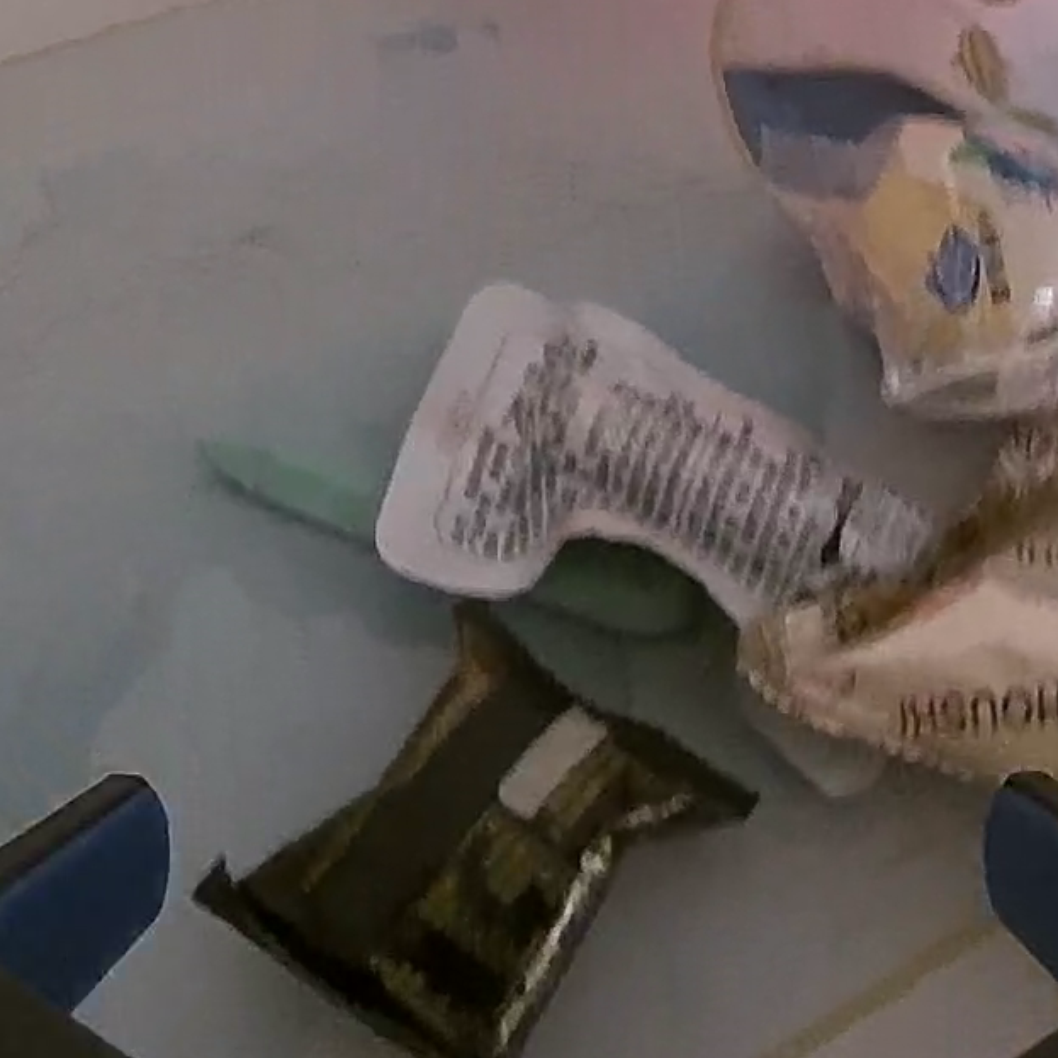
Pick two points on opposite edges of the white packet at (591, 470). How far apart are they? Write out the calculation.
Physical size ≈ 9.2 cm
Edge pixels: (414, 415), (898, 567)
Apparent size = √((898 − 414)² + (567 − 415)²) = 507 px
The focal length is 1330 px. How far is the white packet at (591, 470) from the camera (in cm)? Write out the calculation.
Depth = focal length × physical size ÷ apparent size = 1330 × 9.2 ÷ 507 = 24.1 cm
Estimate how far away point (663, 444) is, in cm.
23.6
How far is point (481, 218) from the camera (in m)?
0.293
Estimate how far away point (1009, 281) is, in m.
0.226
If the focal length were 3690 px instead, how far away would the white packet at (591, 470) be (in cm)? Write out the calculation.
Depth = focal length × physical size ÷ apparent size = 3690 × 9.2 ÷ 507 = 67.0 cm
